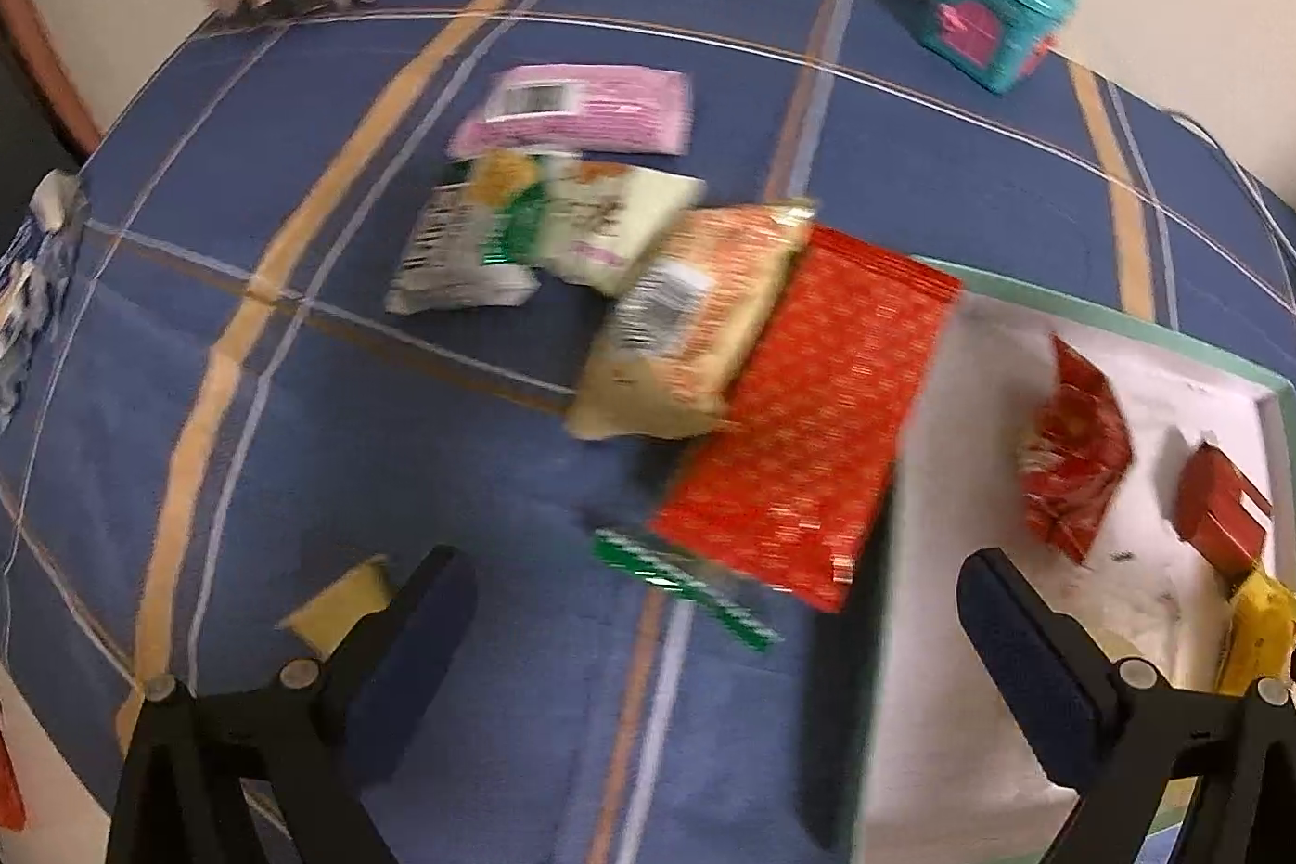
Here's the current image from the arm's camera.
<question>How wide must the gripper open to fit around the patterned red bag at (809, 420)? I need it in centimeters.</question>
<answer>5.5 cm or so.</answer>
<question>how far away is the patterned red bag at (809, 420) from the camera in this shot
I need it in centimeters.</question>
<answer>17.5 cm from the camera.</answer>
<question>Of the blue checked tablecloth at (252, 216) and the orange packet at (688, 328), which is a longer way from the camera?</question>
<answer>I think the blue checked tablecloth.</answer>
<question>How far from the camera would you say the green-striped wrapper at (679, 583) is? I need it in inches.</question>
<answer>I'd estimate 7.1 in.</answer>
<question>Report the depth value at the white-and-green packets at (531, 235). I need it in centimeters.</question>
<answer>20.3 cm or so.</answer>
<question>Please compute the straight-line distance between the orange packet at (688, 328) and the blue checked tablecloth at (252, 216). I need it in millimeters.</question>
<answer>Roughly 262 mm.</answer>
